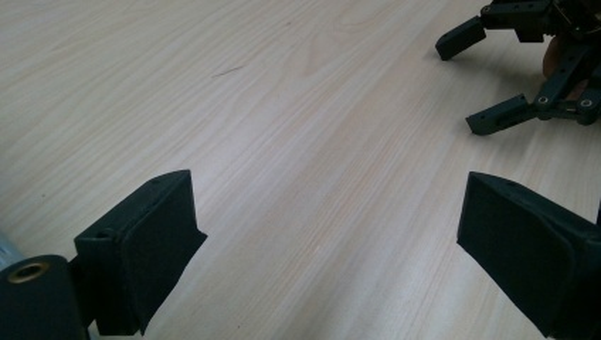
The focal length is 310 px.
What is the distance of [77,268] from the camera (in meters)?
0.061

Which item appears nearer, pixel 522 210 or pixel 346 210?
pixel 522 210

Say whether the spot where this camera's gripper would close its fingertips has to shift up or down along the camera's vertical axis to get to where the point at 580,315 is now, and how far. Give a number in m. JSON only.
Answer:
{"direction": "down", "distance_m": 0.021}

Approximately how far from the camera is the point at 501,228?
78 millimetres

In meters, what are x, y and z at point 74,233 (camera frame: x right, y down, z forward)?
(-0.137, 0.038, 0.185)

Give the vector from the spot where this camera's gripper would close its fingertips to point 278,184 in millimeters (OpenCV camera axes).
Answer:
(-25, 3, 100)

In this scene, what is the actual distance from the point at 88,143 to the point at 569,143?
37.8 cm

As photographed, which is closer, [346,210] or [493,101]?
[346,210]

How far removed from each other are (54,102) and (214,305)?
0.204 metres

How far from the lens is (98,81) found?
25.2 centimetres

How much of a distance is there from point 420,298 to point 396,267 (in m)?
0.021

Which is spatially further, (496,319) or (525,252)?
(496,319)

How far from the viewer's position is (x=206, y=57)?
277mm

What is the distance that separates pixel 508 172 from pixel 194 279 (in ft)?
0.775

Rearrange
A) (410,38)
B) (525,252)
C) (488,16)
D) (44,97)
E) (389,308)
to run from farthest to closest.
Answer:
(410,38) > (488,16) > (44,97) > (389,308) > (525,252)

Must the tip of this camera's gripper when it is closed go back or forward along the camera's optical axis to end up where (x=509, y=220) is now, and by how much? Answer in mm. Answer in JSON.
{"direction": "back", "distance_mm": 39}

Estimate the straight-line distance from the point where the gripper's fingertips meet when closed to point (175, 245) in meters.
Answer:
0.055

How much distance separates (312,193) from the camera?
21.2 cm

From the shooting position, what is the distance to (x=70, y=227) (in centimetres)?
18.6

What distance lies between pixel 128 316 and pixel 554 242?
9.0 cm

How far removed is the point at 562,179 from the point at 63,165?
1.197 feet

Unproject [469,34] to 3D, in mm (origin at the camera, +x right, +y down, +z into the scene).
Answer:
(154, -124, 278)

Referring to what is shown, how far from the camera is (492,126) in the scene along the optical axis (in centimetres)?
23.5

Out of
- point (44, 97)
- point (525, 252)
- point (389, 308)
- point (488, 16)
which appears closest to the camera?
point (525, 252)

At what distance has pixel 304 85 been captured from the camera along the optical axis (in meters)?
0.267

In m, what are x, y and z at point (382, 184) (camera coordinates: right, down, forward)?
(0.058, 0.010, 0.220)

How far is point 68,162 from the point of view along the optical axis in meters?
0.210
